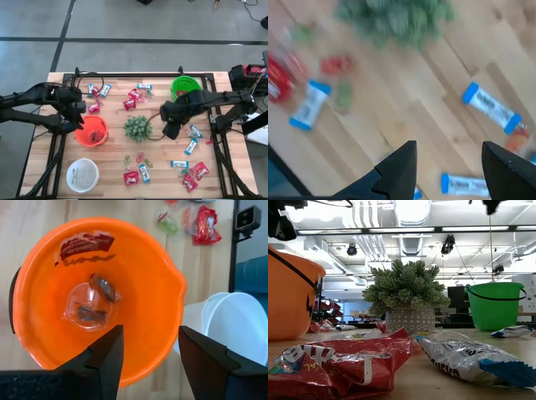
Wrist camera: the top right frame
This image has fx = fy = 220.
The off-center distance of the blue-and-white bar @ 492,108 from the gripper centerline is 77 mm to the right.
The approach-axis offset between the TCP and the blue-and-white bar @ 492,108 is 217 mm.
